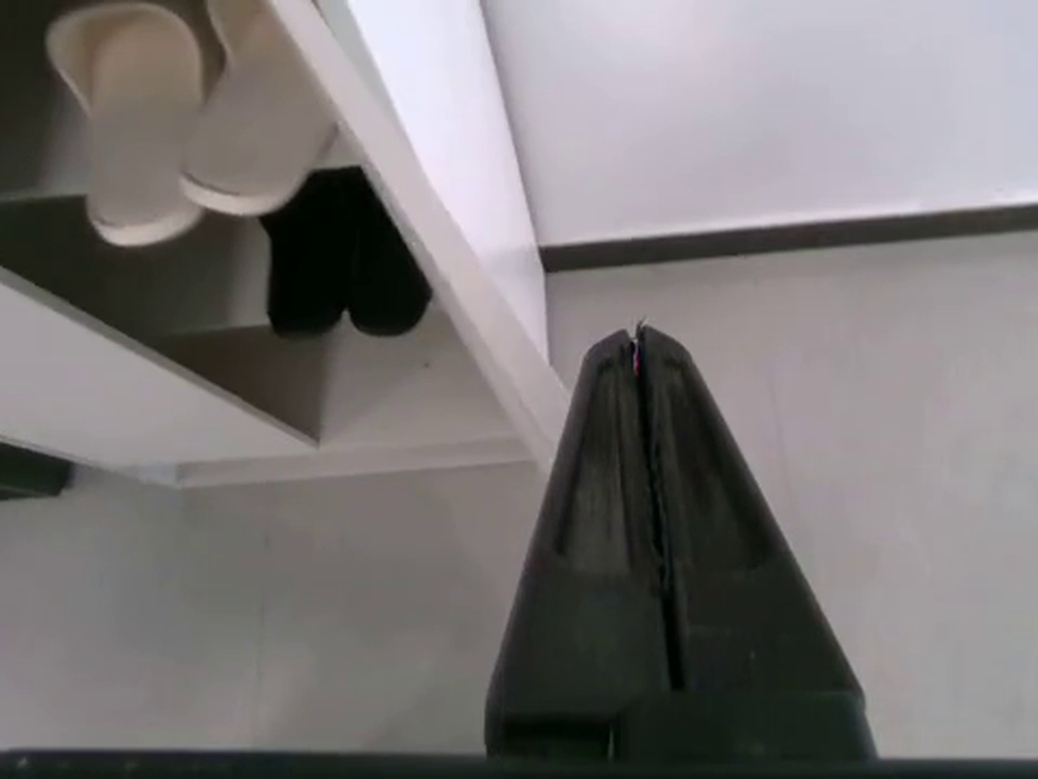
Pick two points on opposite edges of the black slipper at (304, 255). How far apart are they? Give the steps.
Physical size ≈ 8.9 cm
Opposite edges: (270, 258), (354, 251)
Apparent size = √((354 - 270)² + (258 - 251)²) = 84 px
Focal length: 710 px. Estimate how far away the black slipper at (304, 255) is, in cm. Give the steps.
Depth = focal length × physical size / apparent size = 710 × 8.9 / 84 = 75.2 cm
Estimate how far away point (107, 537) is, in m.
1.123
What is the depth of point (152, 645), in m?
1.075
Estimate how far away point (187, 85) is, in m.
0.528
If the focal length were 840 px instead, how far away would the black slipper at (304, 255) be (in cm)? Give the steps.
Depth = focal length × physical size / apparent size = 840 × 8.9 / 84 = 89.0 cm
